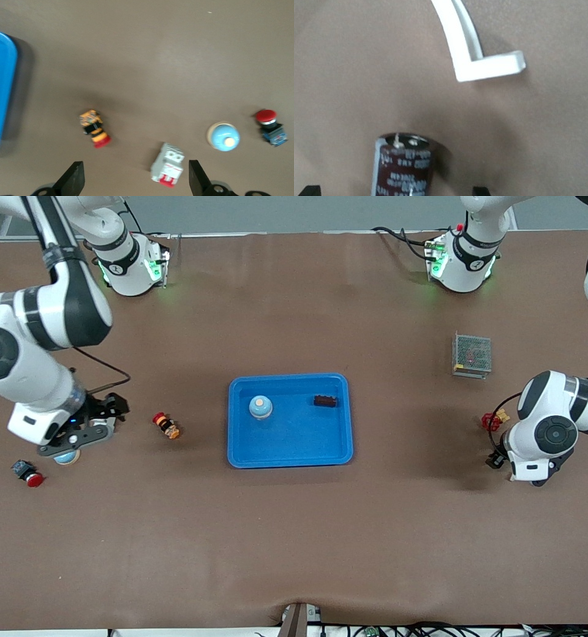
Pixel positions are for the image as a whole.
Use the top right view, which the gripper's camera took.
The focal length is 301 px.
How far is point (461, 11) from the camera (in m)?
0.137
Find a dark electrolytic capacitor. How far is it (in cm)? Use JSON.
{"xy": [401, 187], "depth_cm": 13.6}
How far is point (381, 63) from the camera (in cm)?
16.1
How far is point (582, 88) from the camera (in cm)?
13.2
